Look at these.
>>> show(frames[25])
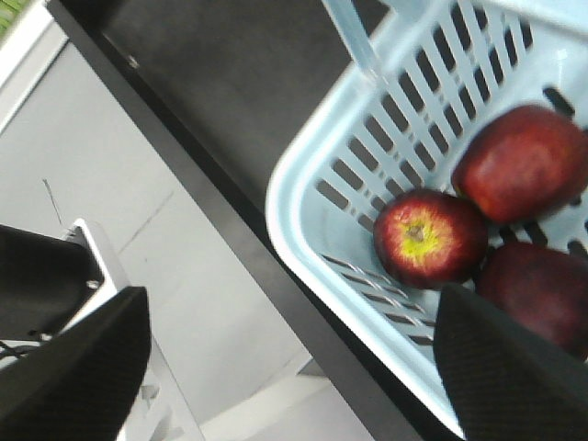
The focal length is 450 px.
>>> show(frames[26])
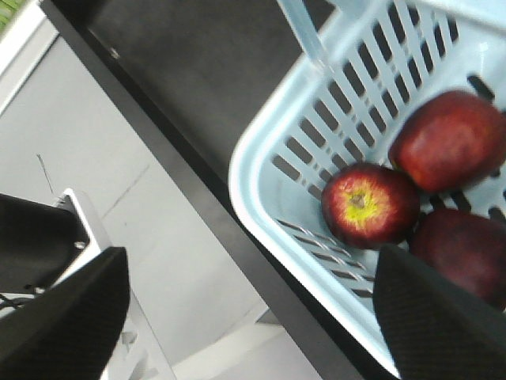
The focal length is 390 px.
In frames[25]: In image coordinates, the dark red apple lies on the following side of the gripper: right.
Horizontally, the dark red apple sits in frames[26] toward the right.
